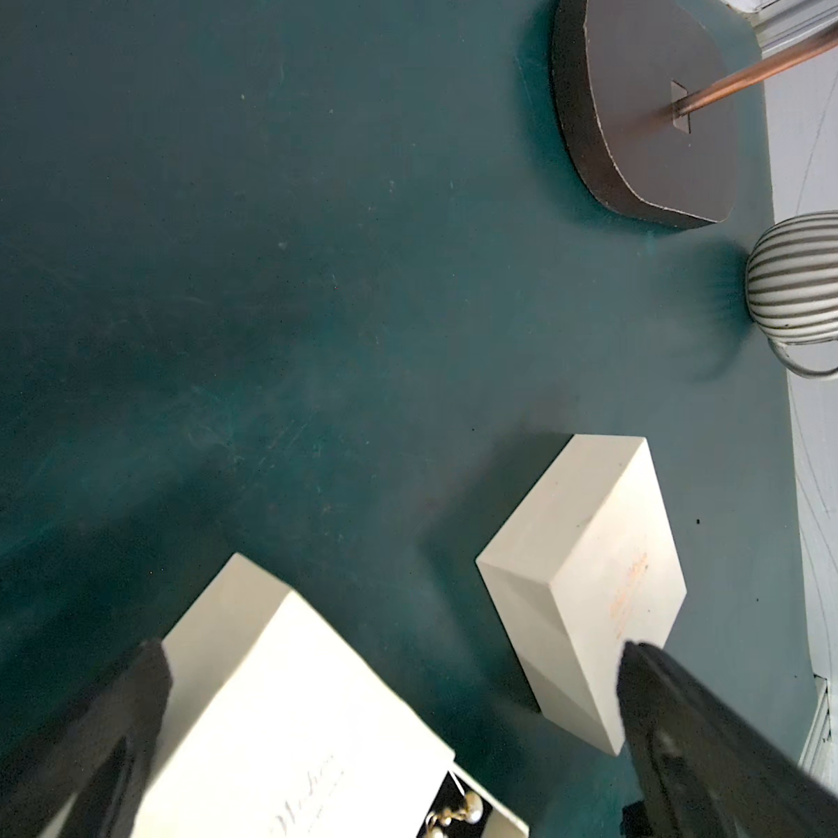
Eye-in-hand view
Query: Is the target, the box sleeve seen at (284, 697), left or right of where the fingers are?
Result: Left.
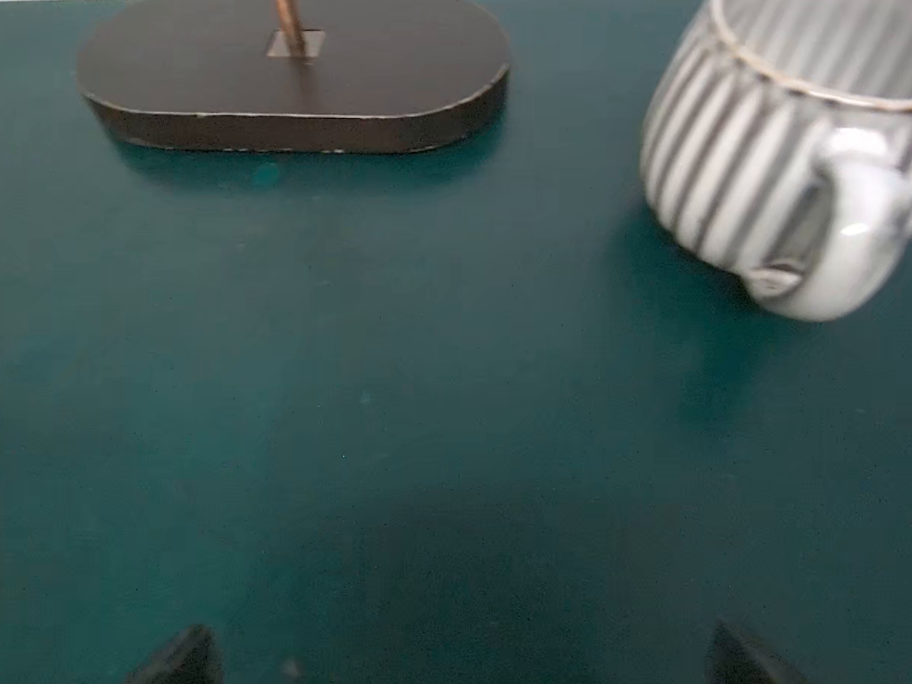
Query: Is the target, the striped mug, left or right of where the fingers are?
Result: Right.
